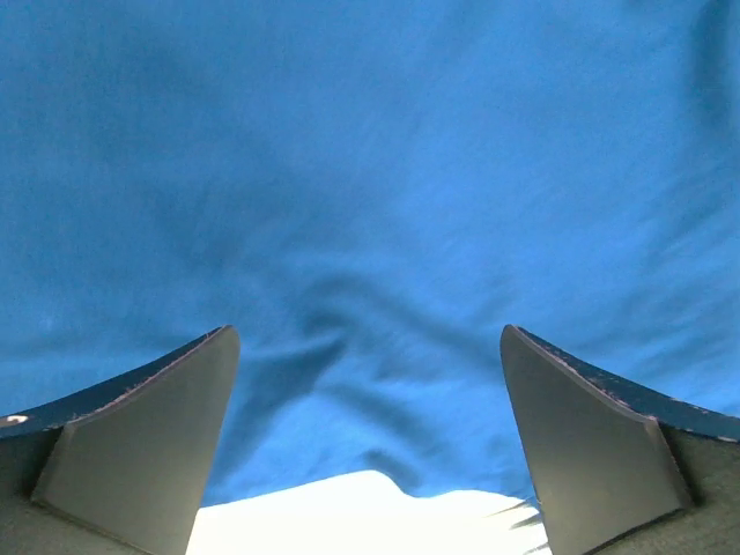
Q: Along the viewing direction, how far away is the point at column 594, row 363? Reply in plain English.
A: The point at column 594, row 363 lies at roughly 11.6 inches from the camera.
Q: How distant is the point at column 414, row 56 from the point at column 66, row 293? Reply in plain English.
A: The point at column 414, row 56 lies at a distance from the point at column 66, row 293 of about 7.6 inches.
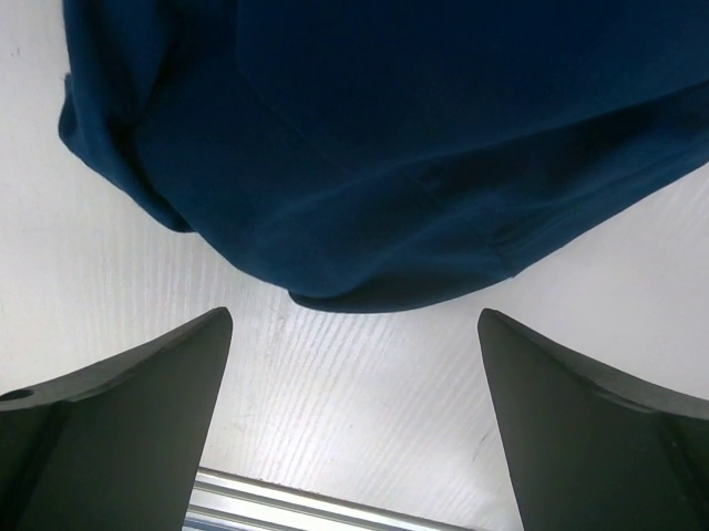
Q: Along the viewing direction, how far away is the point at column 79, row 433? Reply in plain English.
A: The point at column 79, row 433 lies at roughly 2.7 inches from the camera.
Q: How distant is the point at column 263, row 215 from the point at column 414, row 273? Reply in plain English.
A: The point at column 263, row 215 lies at a distance from the point at column 414, row 273 of about 2.5 inches.
